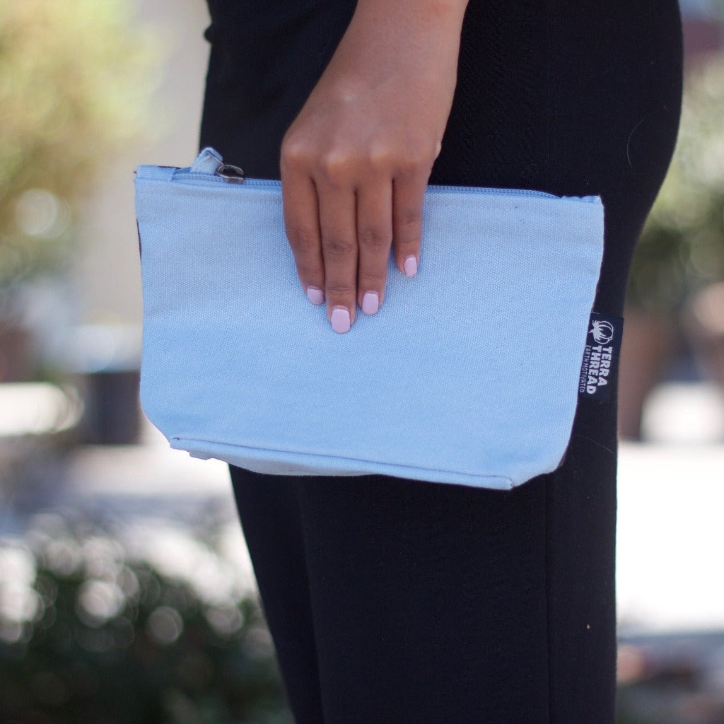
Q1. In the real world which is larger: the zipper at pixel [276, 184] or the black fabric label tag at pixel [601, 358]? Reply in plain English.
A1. It's the zipper.

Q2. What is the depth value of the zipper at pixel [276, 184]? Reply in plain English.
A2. 70.1cm.

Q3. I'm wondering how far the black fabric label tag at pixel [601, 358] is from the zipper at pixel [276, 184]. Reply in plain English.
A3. Somewhere around 17.7cm.

